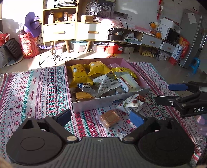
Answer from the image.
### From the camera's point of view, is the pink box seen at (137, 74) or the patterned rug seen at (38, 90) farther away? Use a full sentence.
As for the patterned rug seen at (38, 90) and the pink box seen at (137, 74), the farther away is the pink box.

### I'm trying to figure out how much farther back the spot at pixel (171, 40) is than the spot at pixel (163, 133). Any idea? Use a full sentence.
Relative to the camera, the spot at pixel (171, 40) is deeper than the spot at pixel (163, 133) by 119.9 cm.

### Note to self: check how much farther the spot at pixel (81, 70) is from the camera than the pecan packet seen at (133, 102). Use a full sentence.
The front-to-back separation from the pecan packet seen at (133, 102) back to the spot at pixel (81, 70) is 7.0 cm.

